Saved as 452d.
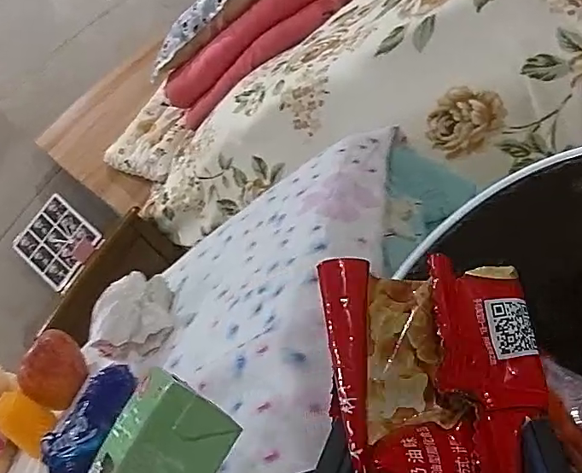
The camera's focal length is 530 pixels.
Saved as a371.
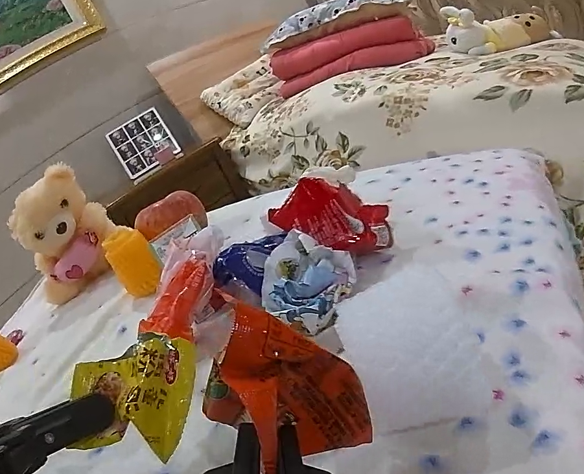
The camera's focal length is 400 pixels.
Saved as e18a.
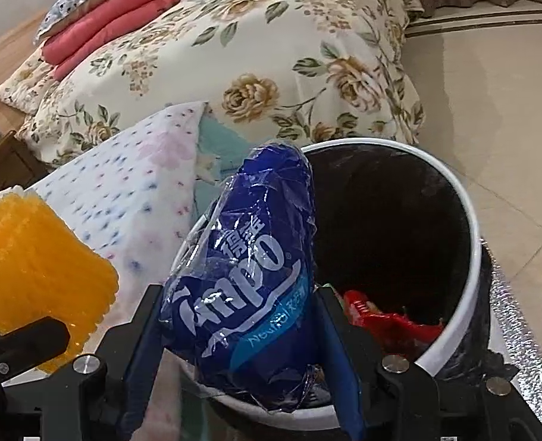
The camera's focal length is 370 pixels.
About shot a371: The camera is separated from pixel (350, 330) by 242 millimeters.
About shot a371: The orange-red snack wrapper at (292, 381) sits 117 millimeters from the camera.
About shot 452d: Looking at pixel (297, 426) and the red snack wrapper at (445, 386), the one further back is pixel (297, 426).
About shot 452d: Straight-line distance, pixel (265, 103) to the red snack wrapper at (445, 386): 1119 millimeters.
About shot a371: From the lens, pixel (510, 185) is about 325 millimeters away.
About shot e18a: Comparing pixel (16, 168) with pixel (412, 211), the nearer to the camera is pixel (412, 211).
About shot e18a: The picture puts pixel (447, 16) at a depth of 1393 millimeters.
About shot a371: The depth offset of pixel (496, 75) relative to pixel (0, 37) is -458 millimeters.
